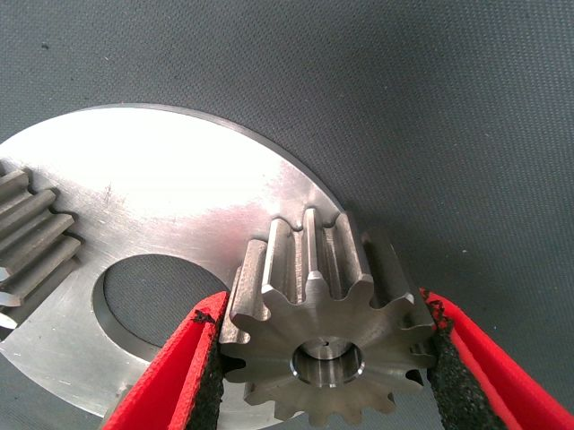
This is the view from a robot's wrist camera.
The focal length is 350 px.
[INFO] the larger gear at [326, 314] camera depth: 7.1 centimetres
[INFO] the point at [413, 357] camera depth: 7.7 centimetres
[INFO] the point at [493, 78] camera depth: 8.8 centimetres
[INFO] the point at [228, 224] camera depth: 10.0 centimetres
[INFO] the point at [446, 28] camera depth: 8.3 centimetres
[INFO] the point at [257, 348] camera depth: 7.5 centimetres
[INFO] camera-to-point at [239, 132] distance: 8.9 centimetres
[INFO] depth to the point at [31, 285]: 8.4 centimetres
